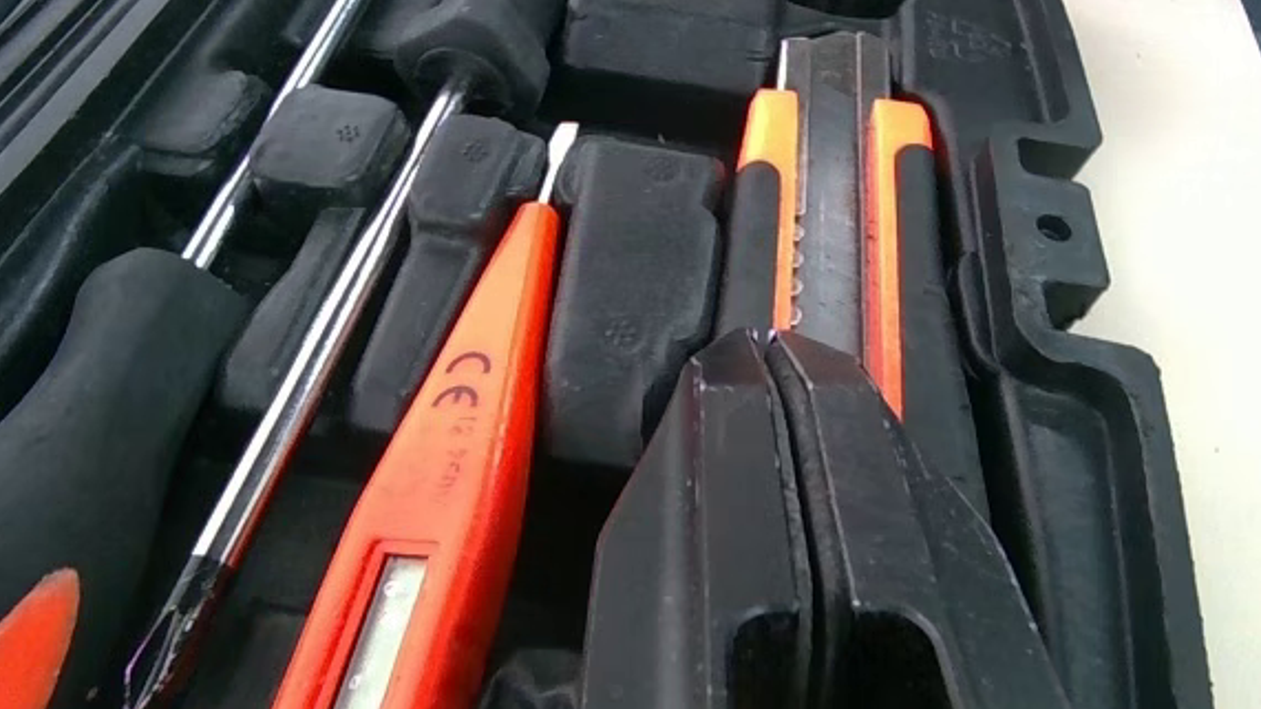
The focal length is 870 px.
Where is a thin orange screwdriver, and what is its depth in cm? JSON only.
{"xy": [431, 535], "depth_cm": 8.8}
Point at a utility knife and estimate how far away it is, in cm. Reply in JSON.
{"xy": [829, 184], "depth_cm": 12.8}
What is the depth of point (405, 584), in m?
0.09
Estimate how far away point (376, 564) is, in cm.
8.7
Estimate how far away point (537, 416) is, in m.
0.10
